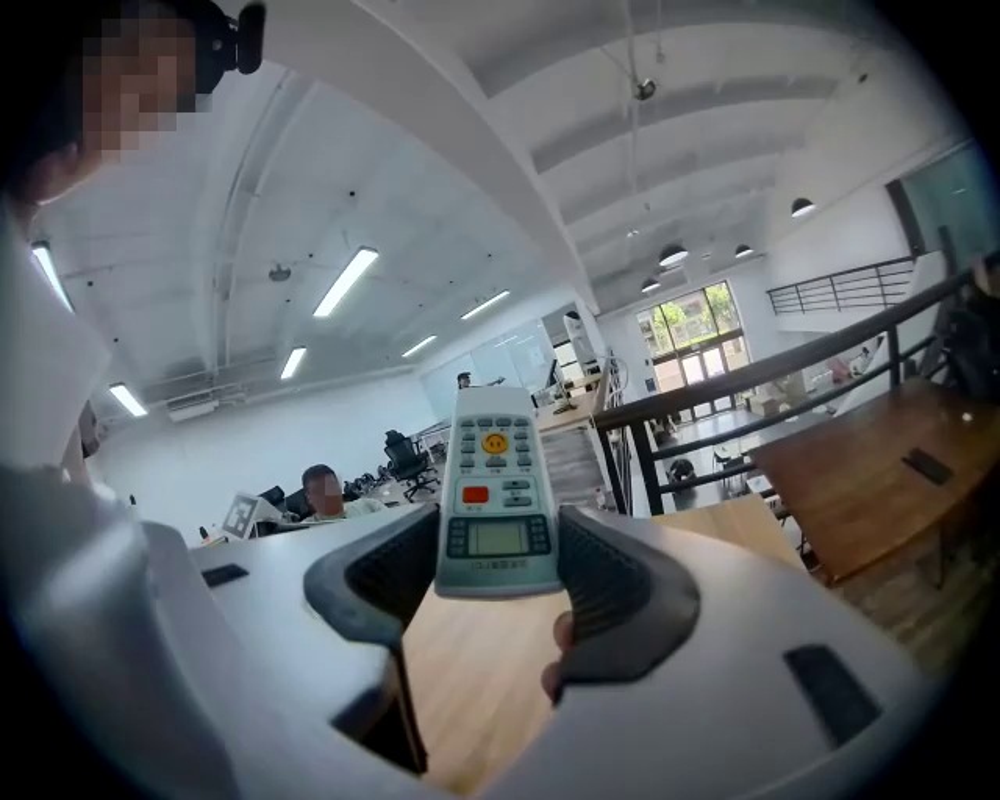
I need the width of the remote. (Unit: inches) The estimated width of the remote is 2.0 inches.
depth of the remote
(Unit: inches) The remote appears at a camera distance of 4.2 inches.
